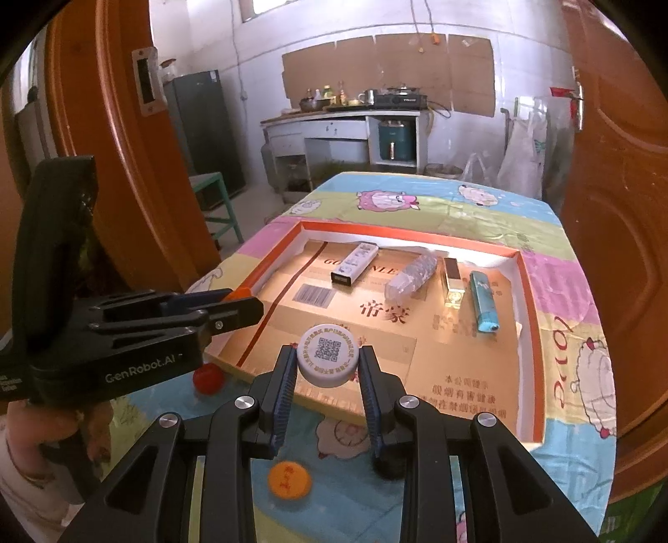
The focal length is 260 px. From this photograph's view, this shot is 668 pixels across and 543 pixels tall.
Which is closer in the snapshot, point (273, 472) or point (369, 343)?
point (273, 472)

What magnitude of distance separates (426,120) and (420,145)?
8.11 inches

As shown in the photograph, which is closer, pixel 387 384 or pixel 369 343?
pixel 387 384

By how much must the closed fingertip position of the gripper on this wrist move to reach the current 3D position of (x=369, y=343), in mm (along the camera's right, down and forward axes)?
(34, 14, 93)

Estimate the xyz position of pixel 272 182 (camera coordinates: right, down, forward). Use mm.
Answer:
(-537, -975, 2241)

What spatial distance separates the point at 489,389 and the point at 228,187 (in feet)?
9.533

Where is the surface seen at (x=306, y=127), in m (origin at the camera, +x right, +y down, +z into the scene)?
(-0.162, -1.120, 1.569)

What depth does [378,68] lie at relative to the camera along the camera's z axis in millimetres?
1438

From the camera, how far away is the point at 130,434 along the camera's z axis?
16.7 centimetres

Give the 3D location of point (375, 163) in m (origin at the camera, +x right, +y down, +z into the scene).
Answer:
(0.316, -0.836, 1.603)

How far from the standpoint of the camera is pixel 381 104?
49.08 inches

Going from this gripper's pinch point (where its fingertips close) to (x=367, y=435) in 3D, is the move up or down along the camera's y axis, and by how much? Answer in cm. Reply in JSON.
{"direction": "down", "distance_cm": 7.3}

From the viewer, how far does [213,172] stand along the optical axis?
2296mm

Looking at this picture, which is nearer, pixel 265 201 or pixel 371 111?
pixel 371 111

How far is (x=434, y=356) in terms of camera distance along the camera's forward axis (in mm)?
201

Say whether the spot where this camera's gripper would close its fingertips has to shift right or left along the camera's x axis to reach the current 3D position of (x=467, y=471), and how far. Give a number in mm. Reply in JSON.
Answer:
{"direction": "right", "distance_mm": 40}

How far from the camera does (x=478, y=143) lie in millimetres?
1450

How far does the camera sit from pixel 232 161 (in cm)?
245.9

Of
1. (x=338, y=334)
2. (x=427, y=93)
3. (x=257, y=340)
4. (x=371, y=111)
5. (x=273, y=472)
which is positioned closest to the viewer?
(x=338, y=334)

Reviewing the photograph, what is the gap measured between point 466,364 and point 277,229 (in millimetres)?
341

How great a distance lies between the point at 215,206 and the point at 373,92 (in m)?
1.855

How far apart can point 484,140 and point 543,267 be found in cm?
176.2

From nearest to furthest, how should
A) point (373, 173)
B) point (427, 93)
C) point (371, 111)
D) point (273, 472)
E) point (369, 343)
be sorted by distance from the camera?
1. point (273, 472)
2. point (369, 343)
3. point (373, 173)
4. point (371, 111)
5. point (427, 93)

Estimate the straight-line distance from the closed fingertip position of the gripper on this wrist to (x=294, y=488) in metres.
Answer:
0.101

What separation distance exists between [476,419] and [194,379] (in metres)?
0.228

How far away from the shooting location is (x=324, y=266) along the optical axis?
0.316 metres

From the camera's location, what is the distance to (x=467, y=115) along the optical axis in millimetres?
1374
